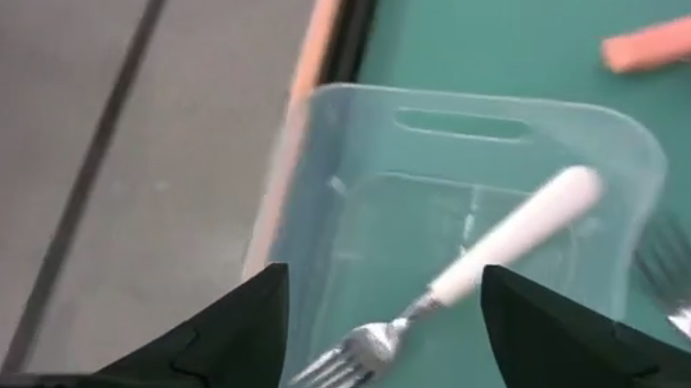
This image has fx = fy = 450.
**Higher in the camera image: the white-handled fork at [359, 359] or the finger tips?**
the finger tips

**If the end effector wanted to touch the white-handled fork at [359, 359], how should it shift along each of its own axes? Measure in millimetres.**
4 millimetres to the left, 95 millimetres down and 89 millimetres forward

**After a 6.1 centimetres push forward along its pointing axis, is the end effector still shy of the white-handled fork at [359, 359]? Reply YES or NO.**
YES

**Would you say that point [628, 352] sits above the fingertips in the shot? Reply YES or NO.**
NO

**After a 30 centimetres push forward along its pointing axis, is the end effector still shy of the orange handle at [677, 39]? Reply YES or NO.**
NO

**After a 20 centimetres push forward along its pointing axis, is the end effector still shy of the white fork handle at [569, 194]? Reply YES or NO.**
NO

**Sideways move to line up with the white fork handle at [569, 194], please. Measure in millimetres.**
91 millimetres to the right

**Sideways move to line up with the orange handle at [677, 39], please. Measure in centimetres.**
15.0 centimetres to the right

